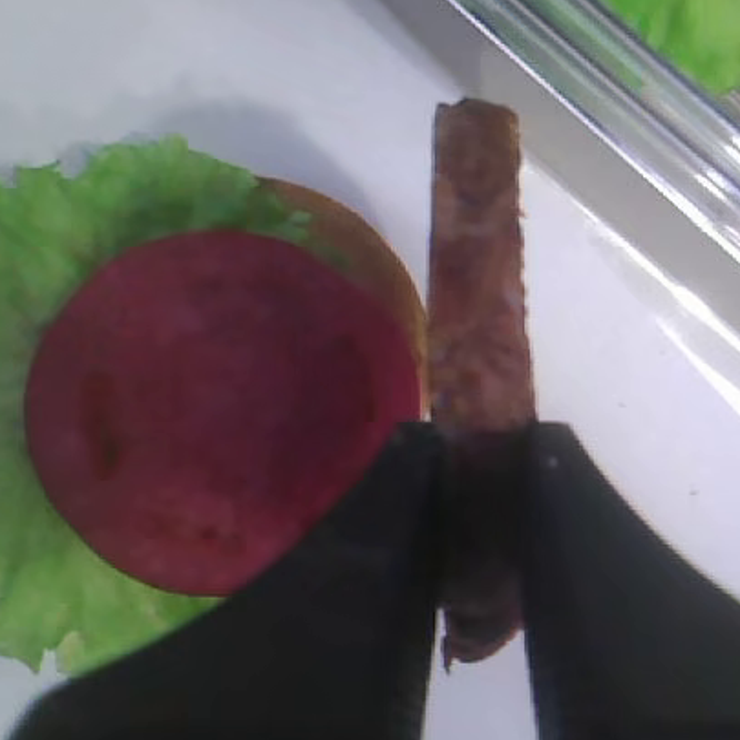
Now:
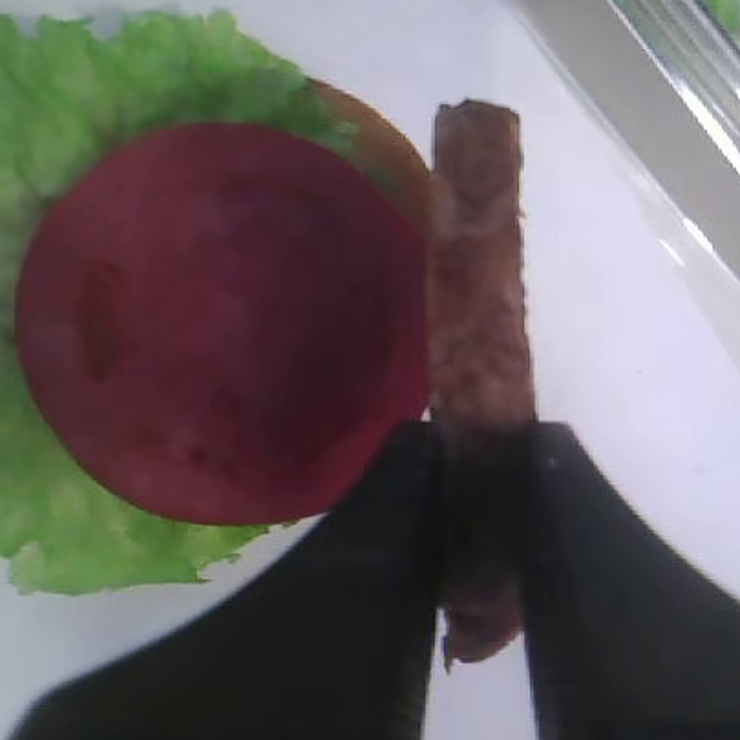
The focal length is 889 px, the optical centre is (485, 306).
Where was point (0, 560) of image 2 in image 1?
[46, 652]
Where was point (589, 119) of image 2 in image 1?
[537, 176]
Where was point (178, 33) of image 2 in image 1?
[137, 160]
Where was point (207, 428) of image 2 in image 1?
[207, 511]
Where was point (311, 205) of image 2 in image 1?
[277, 297]
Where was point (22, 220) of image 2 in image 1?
[25, 345]
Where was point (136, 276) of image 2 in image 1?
[126, 383]
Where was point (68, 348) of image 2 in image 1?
[74, 454]
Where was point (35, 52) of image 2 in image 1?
[20, 197]
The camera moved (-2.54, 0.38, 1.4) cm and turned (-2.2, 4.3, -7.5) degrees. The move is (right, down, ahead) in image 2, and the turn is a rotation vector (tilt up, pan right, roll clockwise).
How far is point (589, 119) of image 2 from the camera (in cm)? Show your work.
In image 1: (537, 176)
Lens distortion: small
Corrected for the turn = (537, 176) rotated by (2.2, -4.3, 7.5) degrees = (489, 145)
Disparity in x = 489 - 589 = -100 px
Pixels from centre = 489 - 485 = 4 px
Depth = (focal length · move right - pixels from centre · move ahead) / disparity = (889 · (-2.54) - 4 · 1.4) / (-100) = (-2258.06 - 5.6) / (-100) = -2263.66 / (-100) = 22.6 cm
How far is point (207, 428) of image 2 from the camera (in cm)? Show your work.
In image 1: (207, 511)
Lens distortion: small
Corrected for the turn = (207, 511) rotated by (2.2, -4.3, 7.5) degrees = (111, 438)
Disparity in x = 111 - 207 = -96 px
Pixels from centre = 111 - 485 = -374 px
Depth = (focal length · move right - pixels from centre · move ahead) / disparity = (889 · (-2.54) - (-374) · 1.4) / (-96) = (-2258.06 - (-523.6)) / (-96) = -1734.46 / (-96) = 18.1 cm
